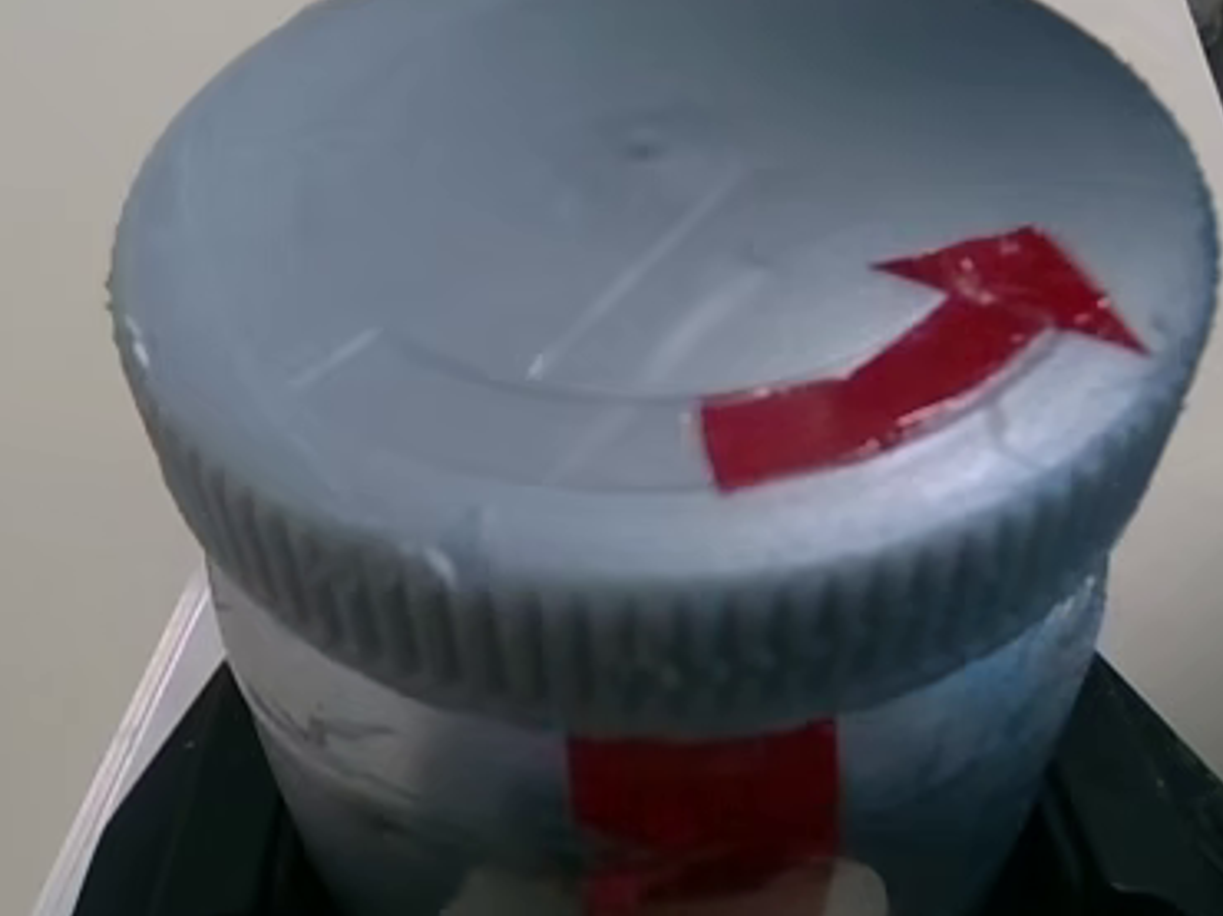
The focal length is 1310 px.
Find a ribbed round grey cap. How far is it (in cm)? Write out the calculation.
Pixel: (662, 325)
Edge pixels: (117, 325), (1204, 325)
Size in the image = 1204 - 117 = 1087 px
Real size ~ 5.1 cm
Depth = focal length * real size / size in the image = 1310 * 5.1 / 1087 = 6.1 cm
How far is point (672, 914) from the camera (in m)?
0.071
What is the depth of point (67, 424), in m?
0.341
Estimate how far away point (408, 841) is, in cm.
7.2
